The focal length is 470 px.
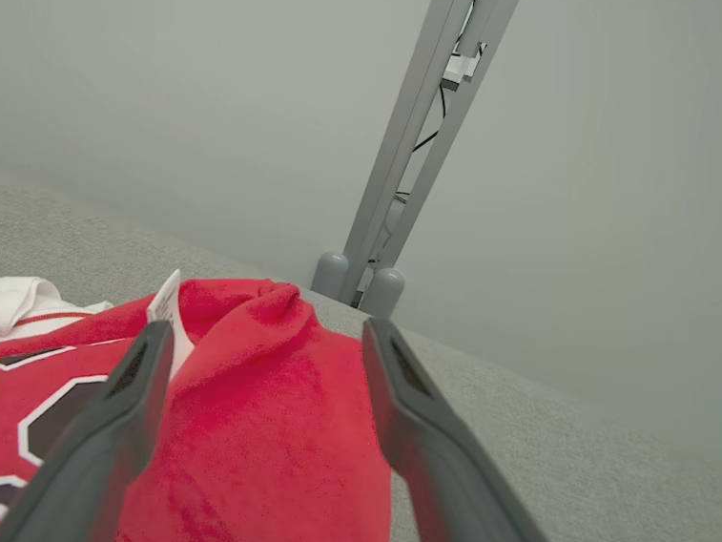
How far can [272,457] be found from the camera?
16.9cm

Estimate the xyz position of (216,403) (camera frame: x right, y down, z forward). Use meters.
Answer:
(-0.055, 0.051, 0.173)

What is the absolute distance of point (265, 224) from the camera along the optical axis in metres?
0.603

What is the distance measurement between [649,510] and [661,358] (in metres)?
0.384

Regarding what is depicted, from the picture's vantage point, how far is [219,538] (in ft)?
0.478

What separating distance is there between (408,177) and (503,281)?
16.6 cm

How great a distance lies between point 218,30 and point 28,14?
10.26 inches

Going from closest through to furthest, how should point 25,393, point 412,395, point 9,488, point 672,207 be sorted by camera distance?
point 412,395
point 9,488
point 25,393
point 672,207

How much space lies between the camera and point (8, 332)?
7.23 inches

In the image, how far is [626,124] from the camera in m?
0.486

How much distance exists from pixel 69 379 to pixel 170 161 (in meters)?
0.487

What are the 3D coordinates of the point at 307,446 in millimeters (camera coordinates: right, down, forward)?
(-20, 67, 177)

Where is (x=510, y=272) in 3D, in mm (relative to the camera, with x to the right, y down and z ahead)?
(166, 3, 585)

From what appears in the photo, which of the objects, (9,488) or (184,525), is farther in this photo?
(184,525)

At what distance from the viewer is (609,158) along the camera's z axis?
0.503 m

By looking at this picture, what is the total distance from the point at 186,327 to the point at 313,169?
375 mm

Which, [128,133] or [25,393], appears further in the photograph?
[128,133]

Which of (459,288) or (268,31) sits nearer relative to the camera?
(268,31)

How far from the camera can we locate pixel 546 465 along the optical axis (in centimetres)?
26.3

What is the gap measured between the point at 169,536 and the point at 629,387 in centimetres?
61.6

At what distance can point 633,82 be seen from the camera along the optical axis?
46.8 cm

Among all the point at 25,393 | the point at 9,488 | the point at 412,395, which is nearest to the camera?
the point at 412,395

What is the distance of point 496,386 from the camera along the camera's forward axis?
311 millimetres
